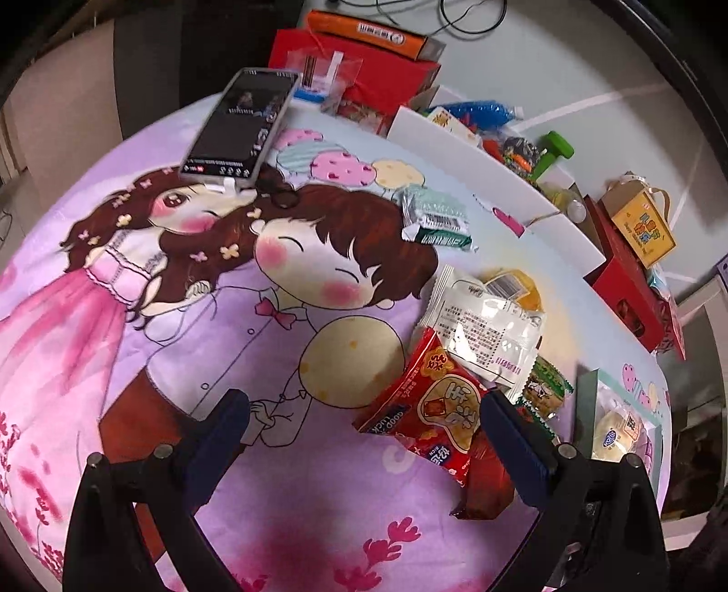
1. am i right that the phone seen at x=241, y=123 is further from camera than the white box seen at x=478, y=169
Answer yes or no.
No.
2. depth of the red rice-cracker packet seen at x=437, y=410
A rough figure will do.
Around 132 mm.
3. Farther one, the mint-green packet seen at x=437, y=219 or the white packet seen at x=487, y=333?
The mint-green packet.
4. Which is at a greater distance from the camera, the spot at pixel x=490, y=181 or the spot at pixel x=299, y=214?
The spot at pixel x=490, y=181.
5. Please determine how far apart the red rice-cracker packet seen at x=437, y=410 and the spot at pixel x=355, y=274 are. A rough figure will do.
Around 107 mm.
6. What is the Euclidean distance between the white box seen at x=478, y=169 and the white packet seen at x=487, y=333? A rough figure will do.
Around 281 mm.
